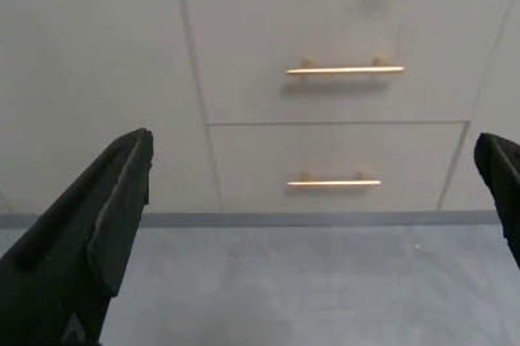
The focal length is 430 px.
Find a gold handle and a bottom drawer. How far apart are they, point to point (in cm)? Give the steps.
Gold handle: at (382, 68), depth ≈ 59.6 cm
Bottom drawer: at (396, 154), depth ≈ 74.2 cm
Gap across the image ≈ 13.2 cm
Depth gap = 74.2 − 59.6 = 14.6 cm
Total distance = √(gap across the image² + depth gap²) = √(13.2² + 14.6²) = 19.7 cm
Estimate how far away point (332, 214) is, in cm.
90.5
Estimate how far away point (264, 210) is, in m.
0.847
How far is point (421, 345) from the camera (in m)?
0.719
